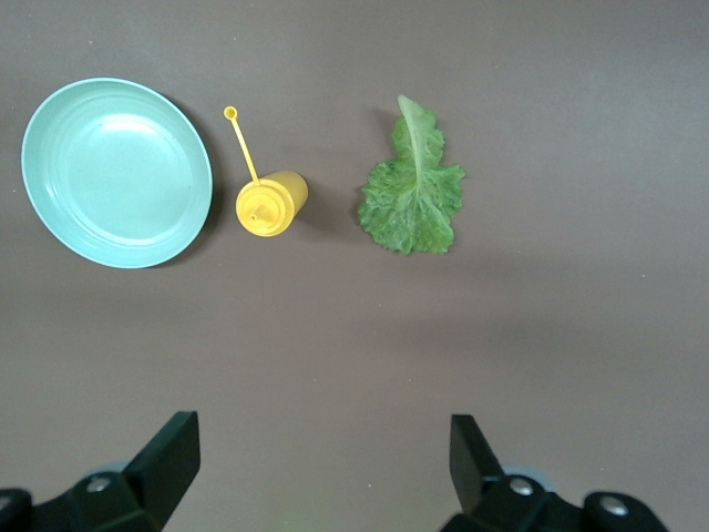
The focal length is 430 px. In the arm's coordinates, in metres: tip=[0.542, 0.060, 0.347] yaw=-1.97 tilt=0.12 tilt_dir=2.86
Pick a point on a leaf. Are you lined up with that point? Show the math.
Leaf: pixel (410, 205)
Where the gripper would land: (340, 250)
Gap right in the image ≈ 0.078 m
Gap up in the image ≈ 0.051 m
Image right, in the arm's axes = (cos(yaw), sin(yaw)) = (cos(-1.97), sin(-1.97)) = (-0.389, -0.921)
Image up, in the arm's axes = (-sin(yaw), cos(yaw)) = (0.921, -0.389)
Move = gap right × image right + gap up × image up = 0.078 × (-0.389, -0.921) + 0.051 × (0.921, -0.389) = (0.017, -0.092) m
New position = tip + move = (0.542, 0.060) + (0.017, -0.092) = (0.559, -0.032) m
Length of the move = √(0.017² + (-0.092)²) = 0.094 m
Lined up (within 0.02 m)? 0.094 ≥ 0.02, so no
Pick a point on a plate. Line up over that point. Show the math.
Plate: pixel (116, 171)
Where the gripper would land: (340, 250)
Gap right in the image ≈ -0.244 m
Gap up in the image ≈ 0.095 m
Image right, in the arm's axes = (cos(yaw), sin(yaw)) = (cos(-1.97), sin(-1.97)) = (-0.389, -0.921)
Image up, in the arm's axes = (-sin(yaw), cos(yaw)) = (0.921, -0.389)
Move = gap right × image right + gap up × image up = -0.244 × (-0.389, -0.921) + 0.095 × (0.921, -0.389) = (0.182, 0.188) m
New position = tip + move = (0.542, 0.060) + (0.182, 0.188) = (0.724, 0.248) m
Length of the move = √(0.182² + 0.188²) = 0.262 m
Lined up to begin with (within 0.02 m)? 0.262 ≥ 0.02, so no
